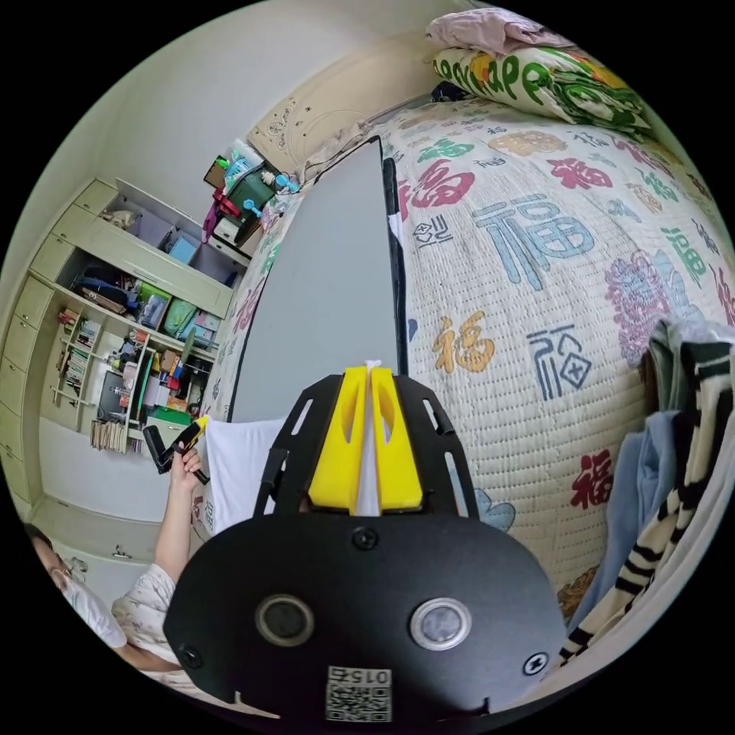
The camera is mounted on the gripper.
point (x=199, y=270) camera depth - 3007 millimeters
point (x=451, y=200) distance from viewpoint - 415 millimeters
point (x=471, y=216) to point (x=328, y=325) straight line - 412 millimeters
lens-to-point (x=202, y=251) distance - 2910 millimeters
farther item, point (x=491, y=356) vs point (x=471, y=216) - point (x=471, y=216)
